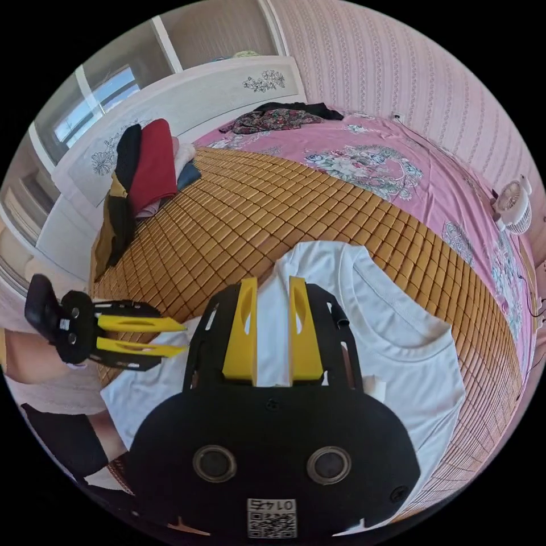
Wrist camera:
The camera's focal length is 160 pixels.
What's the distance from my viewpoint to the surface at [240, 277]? 9.3 in.
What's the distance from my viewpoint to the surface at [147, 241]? 12.8 in.
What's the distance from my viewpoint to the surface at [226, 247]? 10.4 in.
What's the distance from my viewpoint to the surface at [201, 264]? 10.2 in.
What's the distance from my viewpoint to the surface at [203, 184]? 15.0 in.
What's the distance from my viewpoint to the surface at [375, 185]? 11.1 in.
